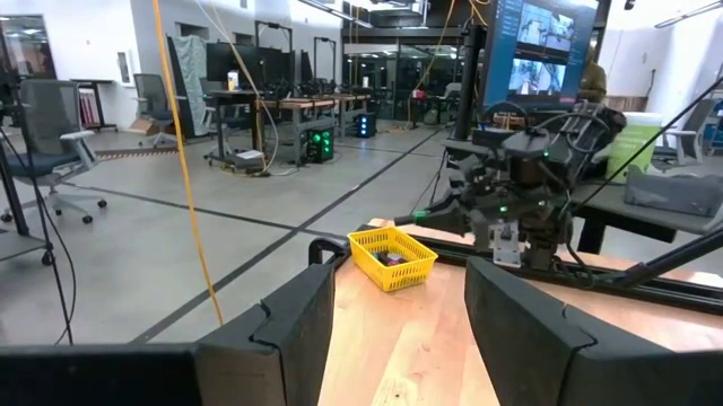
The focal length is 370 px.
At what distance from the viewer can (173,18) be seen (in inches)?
222.82

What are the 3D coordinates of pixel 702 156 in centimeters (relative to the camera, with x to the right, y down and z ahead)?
(344.8, -51.6, 369.7)

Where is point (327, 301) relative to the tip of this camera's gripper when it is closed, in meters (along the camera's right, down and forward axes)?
(-0.019, 0.004, -0.020)

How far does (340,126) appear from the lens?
633.2 centimetres

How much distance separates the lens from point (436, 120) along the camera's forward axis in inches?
260.72

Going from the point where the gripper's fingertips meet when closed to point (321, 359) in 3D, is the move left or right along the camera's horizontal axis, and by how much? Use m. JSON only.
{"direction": "left", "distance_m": 0.020}

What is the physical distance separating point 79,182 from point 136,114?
2538 millimetres

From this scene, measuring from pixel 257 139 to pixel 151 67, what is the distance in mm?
2781

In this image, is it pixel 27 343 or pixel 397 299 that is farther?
pixel 27 343

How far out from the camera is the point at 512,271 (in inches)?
27.67

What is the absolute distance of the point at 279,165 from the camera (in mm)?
4893

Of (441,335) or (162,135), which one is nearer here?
(441,335)

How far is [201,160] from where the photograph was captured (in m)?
5.01

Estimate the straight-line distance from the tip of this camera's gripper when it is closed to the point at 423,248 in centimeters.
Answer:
58.0

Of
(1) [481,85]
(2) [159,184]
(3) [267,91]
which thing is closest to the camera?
(1) [481,85]

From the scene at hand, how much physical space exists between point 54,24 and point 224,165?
3.92 m

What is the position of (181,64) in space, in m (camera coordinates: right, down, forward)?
(-2.700, -2.093, 5.351)

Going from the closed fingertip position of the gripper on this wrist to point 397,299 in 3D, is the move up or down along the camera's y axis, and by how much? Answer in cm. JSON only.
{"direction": "down", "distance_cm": 13.7}

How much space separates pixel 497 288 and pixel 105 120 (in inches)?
306.95

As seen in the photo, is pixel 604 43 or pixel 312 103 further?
pixel 604 43

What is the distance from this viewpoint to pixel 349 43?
20.472ft

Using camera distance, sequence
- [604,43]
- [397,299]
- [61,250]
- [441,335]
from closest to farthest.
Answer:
[441,335], [397,299], [61,250], [604,43]

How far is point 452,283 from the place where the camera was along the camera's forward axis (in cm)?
66.9

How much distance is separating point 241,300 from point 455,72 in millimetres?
5339

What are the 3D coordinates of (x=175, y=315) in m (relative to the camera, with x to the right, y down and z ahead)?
(-0.989, 0.570, 1.903)

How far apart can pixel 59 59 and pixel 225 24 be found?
112.78 inches

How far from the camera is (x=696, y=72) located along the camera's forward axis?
16.264 ft
